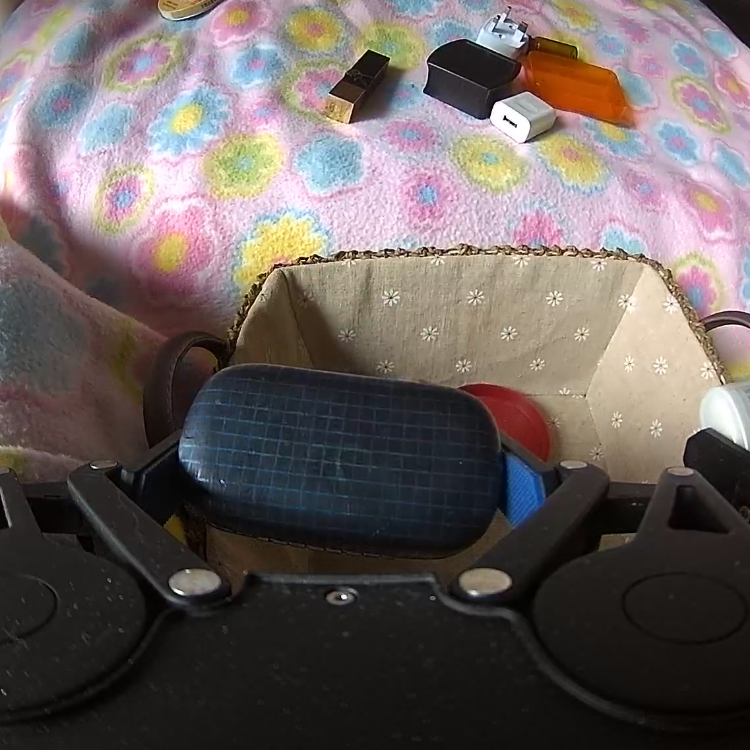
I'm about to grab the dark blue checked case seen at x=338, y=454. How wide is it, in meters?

Approximately 0.043 meters.

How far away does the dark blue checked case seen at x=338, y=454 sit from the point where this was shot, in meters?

Approximately 0.113 meters.

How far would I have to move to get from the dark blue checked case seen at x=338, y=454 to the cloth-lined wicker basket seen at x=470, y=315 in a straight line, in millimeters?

Approximately 171 millimeters.

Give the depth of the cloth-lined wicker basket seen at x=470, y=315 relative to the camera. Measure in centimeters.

Approximately 26.5 centimeters.

